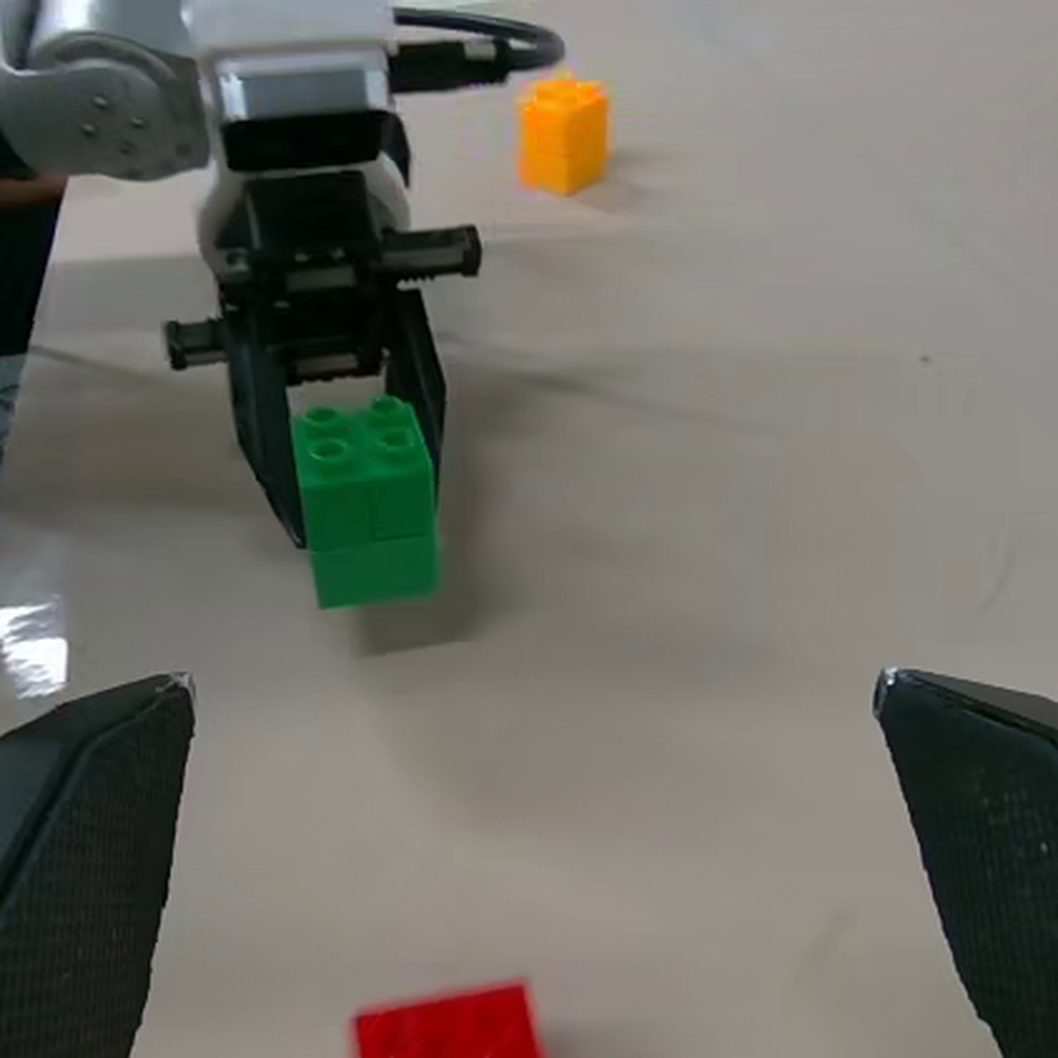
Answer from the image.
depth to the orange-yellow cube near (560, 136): 45.0 centimeters.
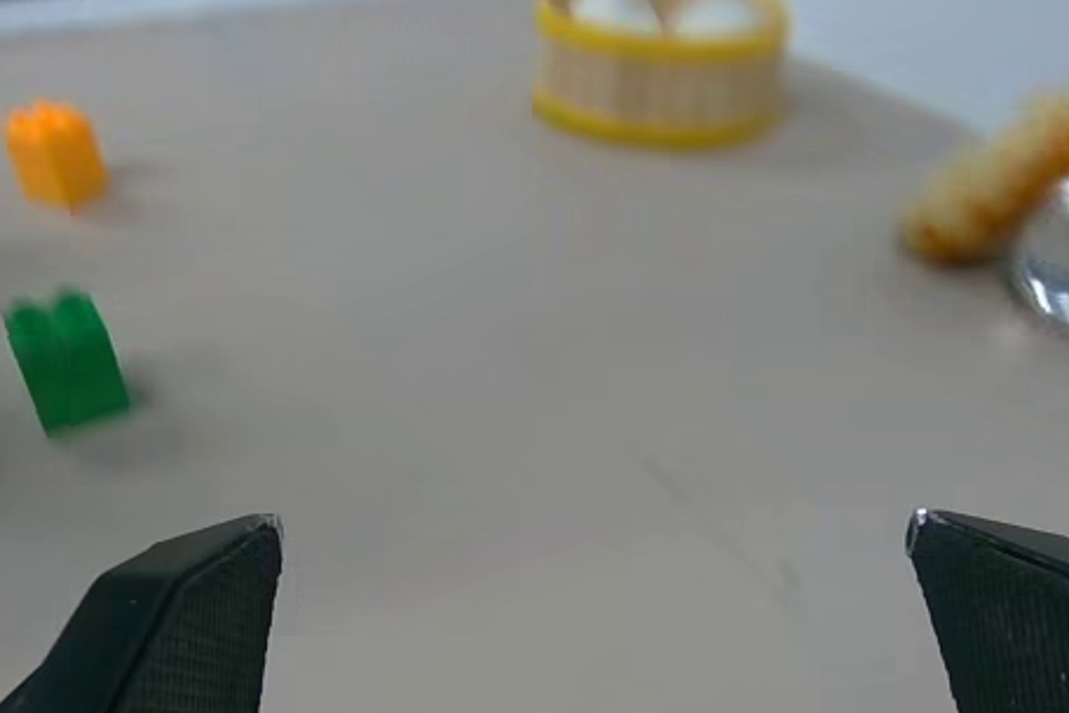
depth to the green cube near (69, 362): 31.5 centimeters.
